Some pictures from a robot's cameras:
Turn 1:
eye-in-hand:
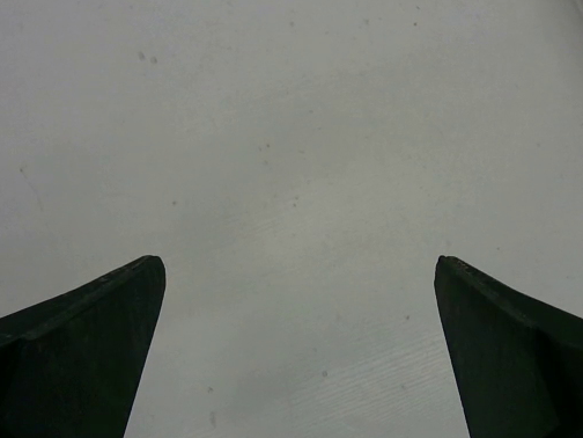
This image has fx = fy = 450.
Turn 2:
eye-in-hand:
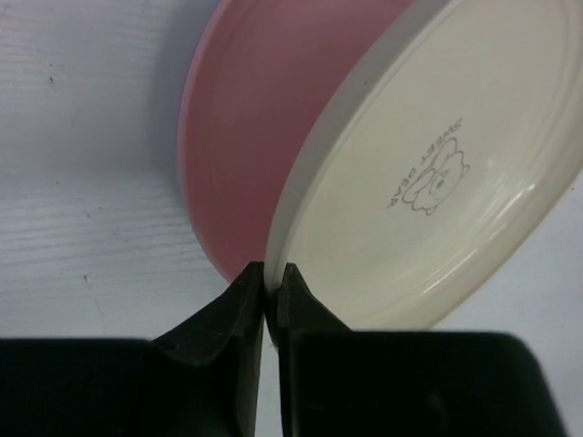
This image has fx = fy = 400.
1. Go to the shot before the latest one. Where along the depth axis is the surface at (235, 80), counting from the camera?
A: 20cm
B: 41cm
B
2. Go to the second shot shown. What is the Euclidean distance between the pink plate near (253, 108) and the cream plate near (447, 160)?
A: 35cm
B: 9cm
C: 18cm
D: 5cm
B
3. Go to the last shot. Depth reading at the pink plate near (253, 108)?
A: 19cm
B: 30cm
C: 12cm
A
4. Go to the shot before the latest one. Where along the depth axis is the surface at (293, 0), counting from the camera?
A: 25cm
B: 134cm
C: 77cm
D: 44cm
D
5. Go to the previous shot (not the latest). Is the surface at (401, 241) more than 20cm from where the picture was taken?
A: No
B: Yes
B
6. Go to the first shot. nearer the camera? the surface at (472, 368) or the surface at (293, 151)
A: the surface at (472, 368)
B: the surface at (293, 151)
A
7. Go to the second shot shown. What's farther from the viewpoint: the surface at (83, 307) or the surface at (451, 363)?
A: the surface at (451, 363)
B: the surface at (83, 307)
B
